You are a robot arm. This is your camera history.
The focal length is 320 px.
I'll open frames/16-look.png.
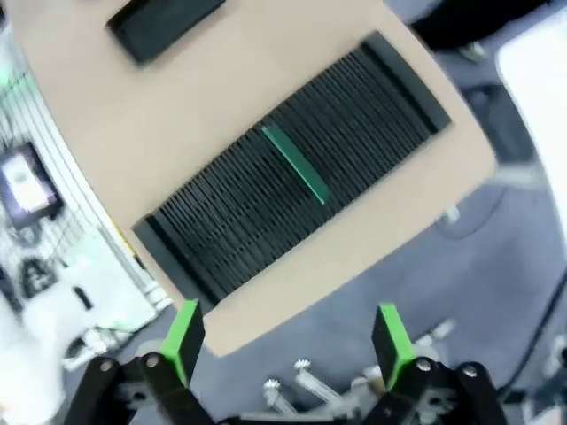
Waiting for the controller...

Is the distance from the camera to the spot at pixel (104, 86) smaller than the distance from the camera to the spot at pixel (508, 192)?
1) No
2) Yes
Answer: 2) Yes
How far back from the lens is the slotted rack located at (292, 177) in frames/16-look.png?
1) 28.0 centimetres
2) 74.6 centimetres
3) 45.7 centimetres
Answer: 3) 45.7 centimetres
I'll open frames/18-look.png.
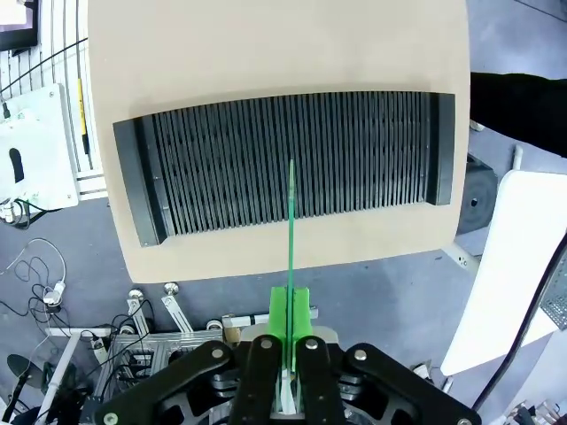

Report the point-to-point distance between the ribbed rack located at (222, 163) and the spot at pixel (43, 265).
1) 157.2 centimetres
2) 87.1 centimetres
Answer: 1) 157.2 centimetres
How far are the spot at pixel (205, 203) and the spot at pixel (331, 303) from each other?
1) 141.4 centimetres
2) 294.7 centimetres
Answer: 1) 141.4 centimetres
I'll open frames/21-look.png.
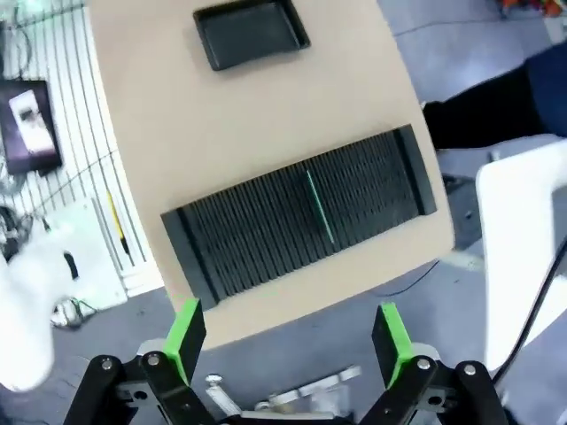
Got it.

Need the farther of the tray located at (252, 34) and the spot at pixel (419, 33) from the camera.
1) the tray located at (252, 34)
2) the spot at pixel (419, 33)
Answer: 2) the spot at pixel (419, 33)
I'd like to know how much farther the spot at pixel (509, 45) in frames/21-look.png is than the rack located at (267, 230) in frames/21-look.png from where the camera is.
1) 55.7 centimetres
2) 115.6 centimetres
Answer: 2) 115.6 centimetres
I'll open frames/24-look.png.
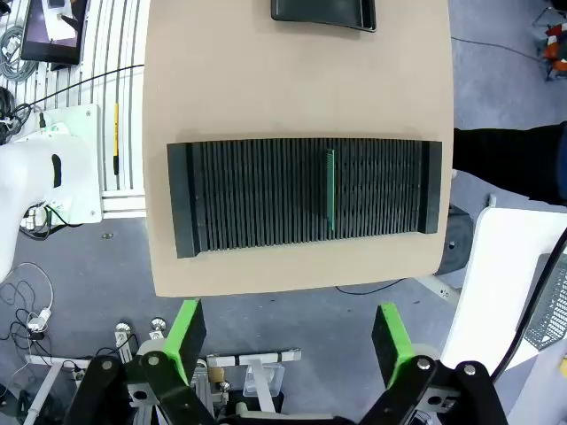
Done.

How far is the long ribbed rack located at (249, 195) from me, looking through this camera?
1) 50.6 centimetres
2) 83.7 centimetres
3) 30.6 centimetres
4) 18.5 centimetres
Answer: 1) 50.6 centimetres
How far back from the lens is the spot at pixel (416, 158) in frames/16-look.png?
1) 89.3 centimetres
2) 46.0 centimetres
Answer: 2) 46.0 centimetres
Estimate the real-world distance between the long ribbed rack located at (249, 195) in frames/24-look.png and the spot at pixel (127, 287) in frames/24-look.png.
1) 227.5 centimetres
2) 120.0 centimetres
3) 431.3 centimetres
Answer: 2) 120.0 centimetres
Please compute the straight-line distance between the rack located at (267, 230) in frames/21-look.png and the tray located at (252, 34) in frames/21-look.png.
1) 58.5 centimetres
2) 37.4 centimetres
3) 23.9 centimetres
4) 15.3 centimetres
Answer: 2) 37.4 centimetres
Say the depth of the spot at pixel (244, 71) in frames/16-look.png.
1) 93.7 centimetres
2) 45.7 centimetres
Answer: 2) 45.7 centimetres
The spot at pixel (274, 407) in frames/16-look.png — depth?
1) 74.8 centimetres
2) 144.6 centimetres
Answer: 2) 144.6 centimetres
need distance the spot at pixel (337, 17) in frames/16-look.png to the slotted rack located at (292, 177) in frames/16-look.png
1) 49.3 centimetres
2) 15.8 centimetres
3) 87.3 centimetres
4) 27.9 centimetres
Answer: 4) 27.9 centimetres
